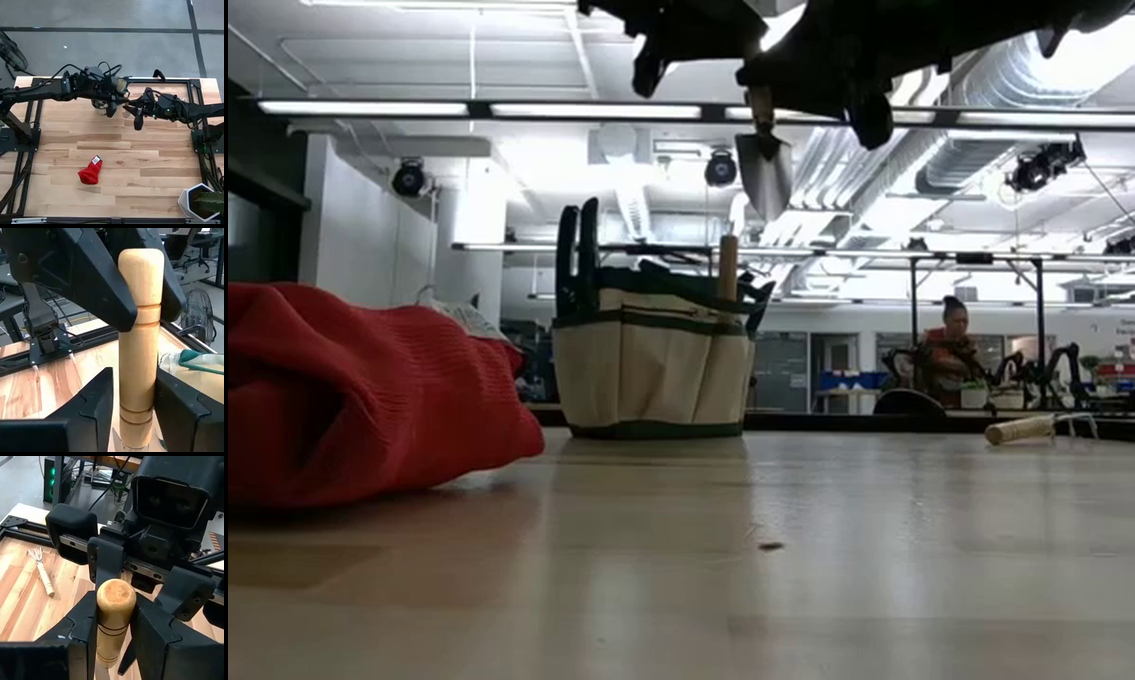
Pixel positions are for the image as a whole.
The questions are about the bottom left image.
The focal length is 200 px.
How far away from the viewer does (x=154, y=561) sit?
0.166 m

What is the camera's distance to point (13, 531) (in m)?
0.559

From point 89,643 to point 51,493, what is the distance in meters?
2.369

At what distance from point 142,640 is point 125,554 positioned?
9.2 cm

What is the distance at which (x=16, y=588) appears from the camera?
45.2 cm

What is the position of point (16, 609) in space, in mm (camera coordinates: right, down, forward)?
(-204, 90, 415)

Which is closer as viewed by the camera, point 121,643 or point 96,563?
point 121,643

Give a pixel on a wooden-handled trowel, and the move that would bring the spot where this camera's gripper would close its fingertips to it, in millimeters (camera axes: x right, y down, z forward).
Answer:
(115,614), offset (1, -1, -28)

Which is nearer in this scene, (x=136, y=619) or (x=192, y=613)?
(x=136, y=619)

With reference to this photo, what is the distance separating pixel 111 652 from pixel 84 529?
0.346 feet

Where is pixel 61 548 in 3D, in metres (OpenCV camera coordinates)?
(-0.051, -0.020, 0.199)

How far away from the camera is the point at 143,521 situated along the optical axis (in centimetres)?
15.8

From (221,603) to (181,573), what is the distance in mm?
46

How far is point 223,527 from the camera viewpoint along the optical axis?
2860 mm

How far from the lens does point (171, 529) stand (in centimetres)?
15.2

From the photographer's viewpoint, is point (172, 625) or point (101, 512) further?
point (101, 512)

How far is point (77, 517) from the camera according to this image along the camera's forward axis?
0.163 meters

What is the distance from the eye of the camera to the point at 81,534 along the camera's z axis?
181 millimetres
